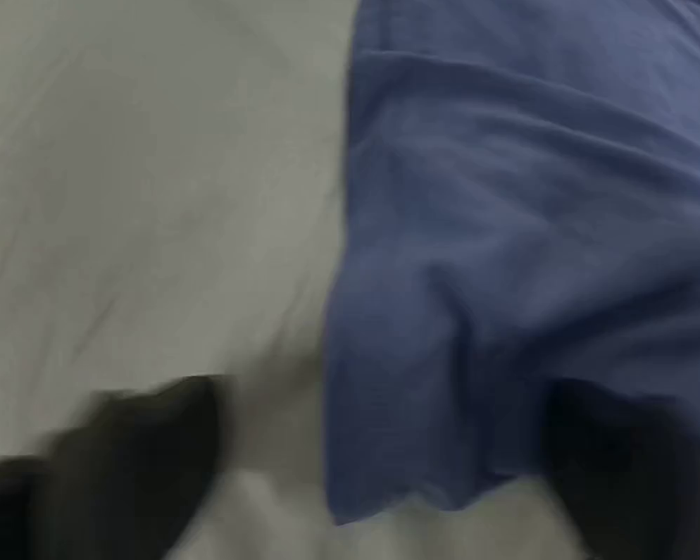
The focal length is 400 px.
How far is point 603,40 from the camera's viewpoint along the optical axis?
0.17m

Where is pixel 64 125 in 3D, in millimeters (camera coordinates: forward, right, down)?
(151, -139, -66)

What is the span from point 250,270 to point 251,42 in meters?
0.12

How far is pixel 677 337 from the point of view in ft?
0.45

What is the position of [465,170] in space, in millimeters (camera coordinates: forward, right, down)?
(151, 46, -43)

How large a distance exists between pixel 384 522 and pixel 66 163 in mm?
192

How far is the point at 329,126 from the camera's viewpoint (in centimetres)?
15.4

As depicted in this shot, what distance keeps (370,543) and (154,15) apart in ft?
0.88

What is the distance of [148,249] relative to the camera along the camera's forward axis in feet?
0.45

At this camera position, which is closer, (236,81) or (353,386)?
(353,386)

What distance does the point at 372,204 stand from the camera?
0.492ft

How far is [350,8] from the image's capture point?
0.17 metres

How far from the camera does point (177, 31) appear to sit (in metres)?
0.17

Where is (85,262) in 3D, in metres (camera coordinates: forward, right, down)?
(0.133, -0.101, -0.002)

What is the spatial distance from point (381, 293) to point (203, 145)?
9.2 centimetres

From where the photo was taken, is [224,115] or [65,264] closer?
[65,264]

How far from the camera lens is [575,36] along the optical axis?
0.17 metres

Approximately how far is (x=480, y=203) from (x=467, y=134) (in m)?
0.03

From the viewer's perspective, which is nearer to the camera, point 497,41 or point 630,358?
point 630,358

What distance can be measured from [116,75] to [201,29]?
50 millimetres

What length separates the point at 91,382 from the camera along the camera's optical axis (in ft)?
0.40
